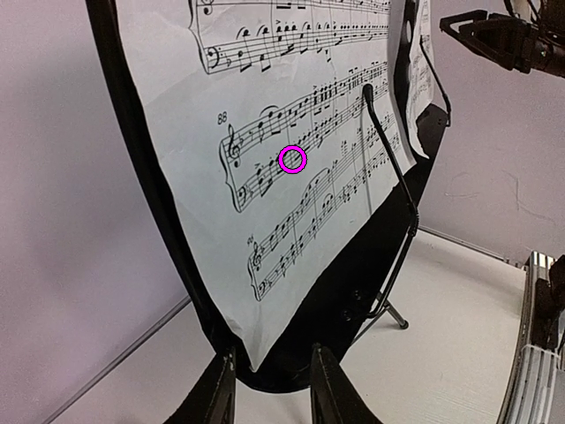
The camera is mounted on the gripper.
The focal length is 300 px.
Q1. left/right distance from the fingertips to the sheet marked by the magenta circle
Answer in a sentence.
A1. The left/right displacement of the sheet marked by the magenta circle relative to the tool tip is 0.7 centimeters to the right.

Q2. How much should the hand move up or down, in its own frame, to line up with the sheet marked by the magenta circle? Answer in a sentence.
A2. The gripper's vertical error to the sheet marked by the magenta circle, expressed in its own frame, is 5.6 centimeters up.

